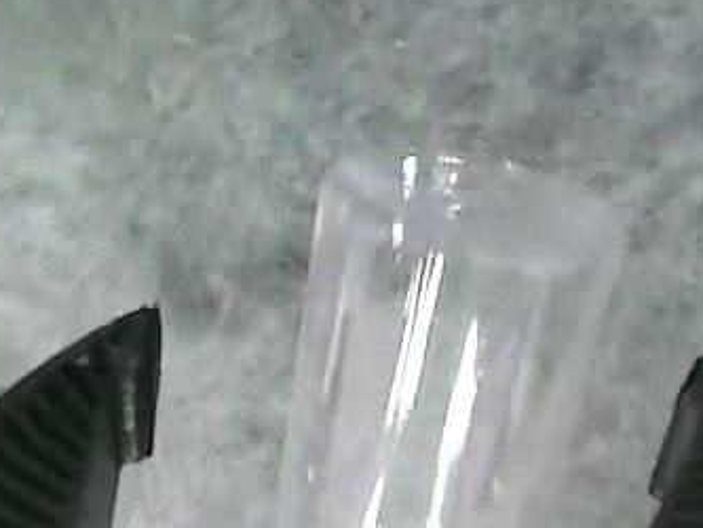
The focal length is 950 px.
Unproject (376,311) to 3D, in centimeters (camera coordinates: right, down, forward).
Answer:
(0.4, 0.8, 17.2)

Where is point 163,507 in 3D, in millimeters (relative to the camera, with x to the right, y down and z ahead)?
(-37, 48, 190)

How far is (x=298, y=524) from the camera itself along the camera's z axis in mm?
189

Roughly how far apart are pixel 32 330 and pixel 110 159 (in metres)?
0.039

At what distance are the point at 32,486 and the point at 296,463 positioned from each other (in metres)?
0.091

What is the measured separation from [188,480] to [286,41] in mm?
88

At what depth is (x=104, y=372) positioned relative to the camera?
117mm

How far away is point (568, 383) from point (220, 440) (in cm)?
6.5

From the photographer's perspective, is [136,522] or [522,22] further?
[136,522]

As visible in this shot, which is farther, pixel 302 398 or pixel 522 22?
pixel 302 398

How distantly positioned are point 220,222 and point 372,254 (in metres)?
0.027

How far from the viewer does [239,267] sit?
0.170 metres

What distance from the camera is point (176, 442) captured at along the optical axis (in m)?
0.184

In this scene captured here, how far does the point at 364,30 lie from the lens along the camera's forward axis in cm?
15.3

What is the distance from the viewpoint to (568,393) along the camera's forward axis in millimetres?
175

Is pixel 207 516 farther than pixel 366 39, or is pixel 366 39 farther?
pixel 207 516

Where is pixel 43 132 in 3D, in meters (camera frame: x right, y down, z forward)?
(-0.054, -0.023, 0.163)

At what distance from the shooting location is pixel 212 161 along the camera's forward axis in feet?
0.533

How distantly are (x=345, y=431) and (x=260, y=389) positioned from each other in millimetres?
18

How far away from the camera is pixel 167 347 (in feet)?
0.580

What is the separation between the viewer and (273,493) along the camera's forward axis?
187 millimetres
